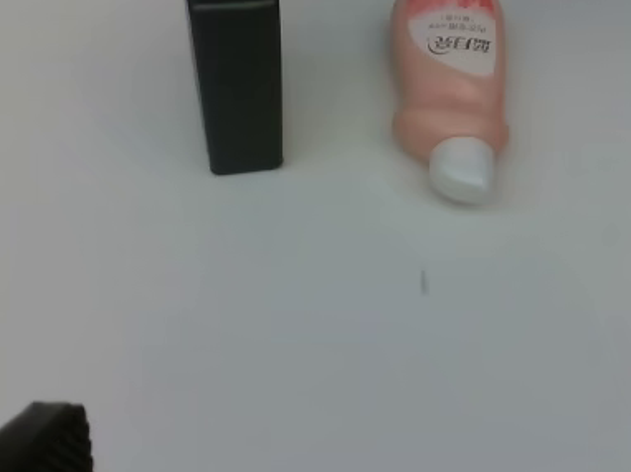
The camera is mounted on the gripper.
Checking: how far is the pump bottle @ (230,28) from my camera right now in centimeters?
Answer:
about 37.4 centimetres
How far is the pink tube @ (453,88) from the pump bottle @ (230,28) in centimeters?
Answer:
about 11.4 centimetres
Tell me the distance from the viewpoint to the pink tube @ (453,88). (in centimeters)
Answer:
about 43.9 centimetres
